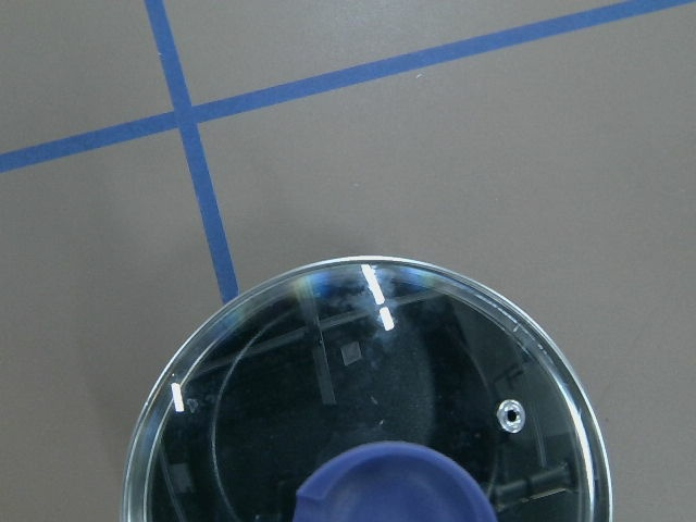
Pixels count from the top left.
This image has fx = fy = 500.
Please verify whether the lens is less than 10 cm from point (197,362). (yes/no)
No
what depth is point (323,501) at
15.4 cm
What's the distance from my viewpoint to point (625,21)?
30.1 cm
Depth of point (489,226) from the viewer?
28.8 cm
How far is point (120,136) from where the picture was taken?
28.2 cm
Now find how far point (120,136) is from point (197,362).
14.0 cm
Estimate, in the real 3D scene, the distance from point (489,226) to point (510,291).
3.9 cm
